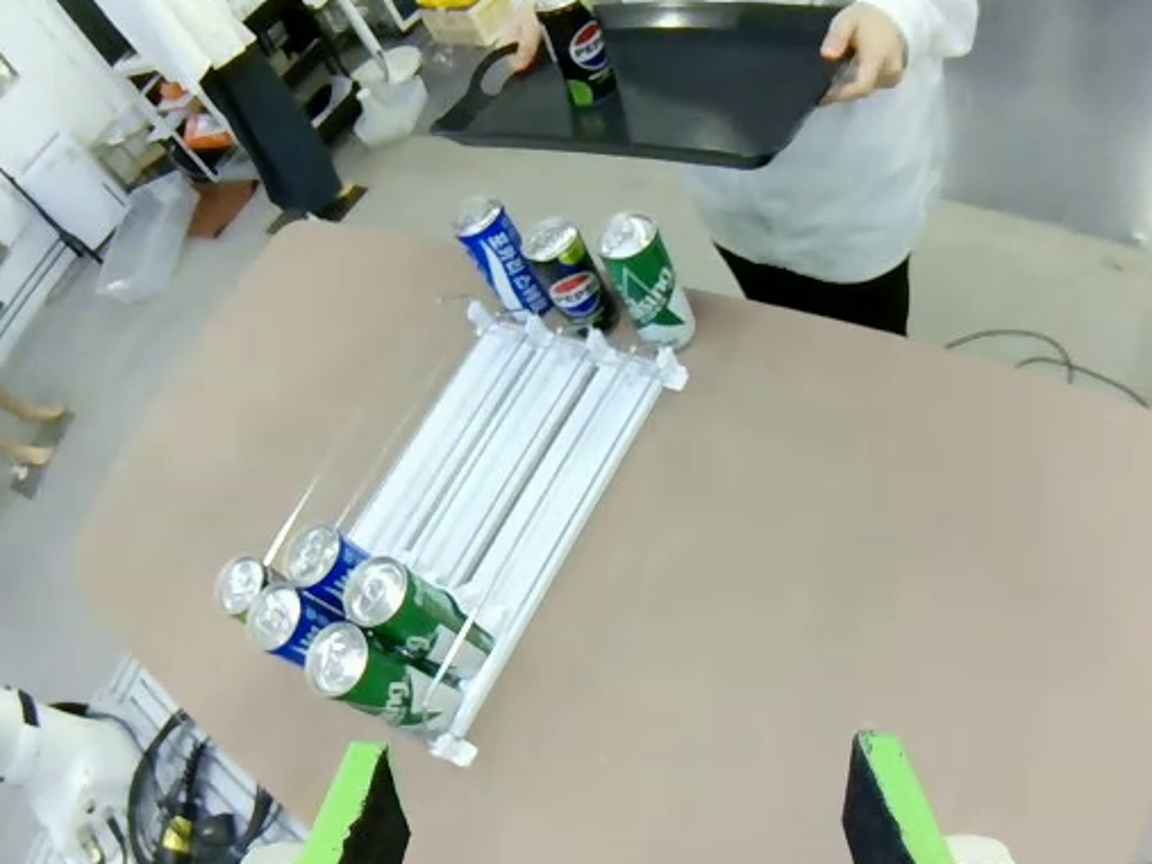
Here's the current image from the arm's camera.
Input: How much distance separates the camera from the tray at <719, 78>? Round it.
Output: 25 in.
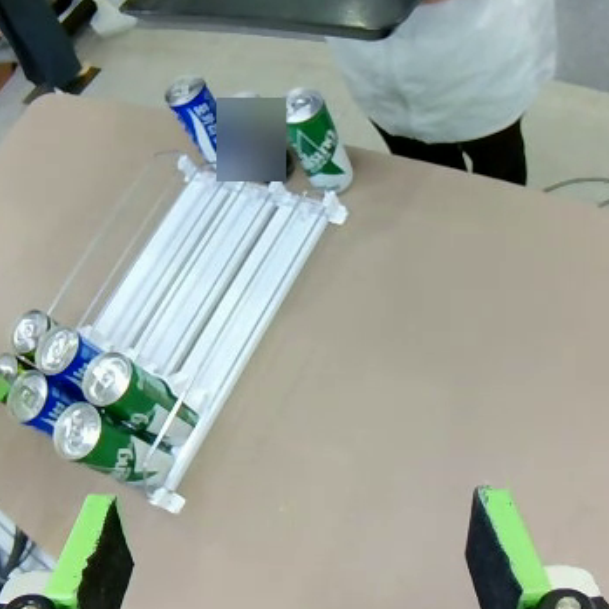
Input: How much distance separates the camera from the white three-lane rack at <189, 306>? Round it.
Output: 28 in.
